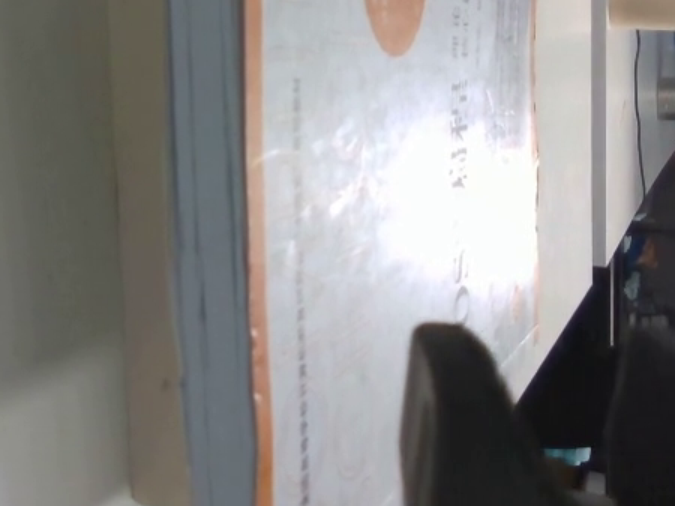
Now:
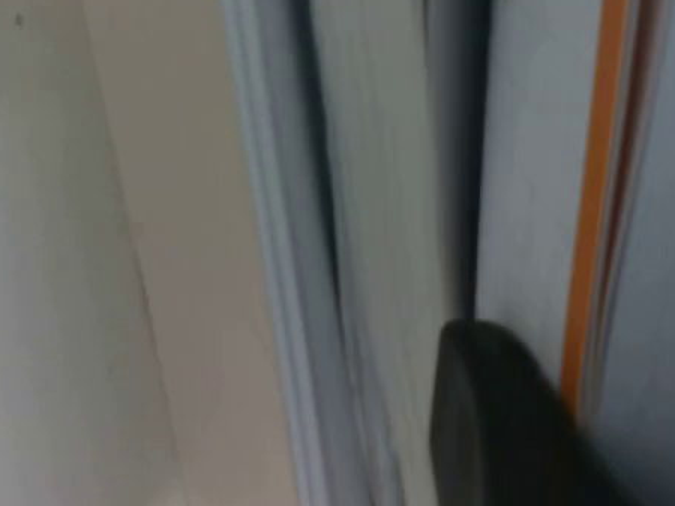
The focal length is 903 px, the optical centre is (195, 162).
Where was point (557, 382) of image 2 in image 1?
on the gripper
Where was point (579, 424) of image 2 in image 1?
on the gripper
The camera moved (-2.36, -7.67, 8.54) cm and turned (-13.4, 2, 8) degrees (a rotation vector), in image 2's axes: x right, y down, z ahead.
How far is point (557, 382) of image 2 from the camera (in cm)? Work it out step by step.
In image 1: it moves with the camera, so can't triangulate
Depth by eye ≈ 9.8 cm
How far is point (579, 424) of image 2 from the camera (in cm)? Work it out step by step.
In image 1: it moves with the camera, so can't triangulate
Depth by eye ≈ 8.7 cm
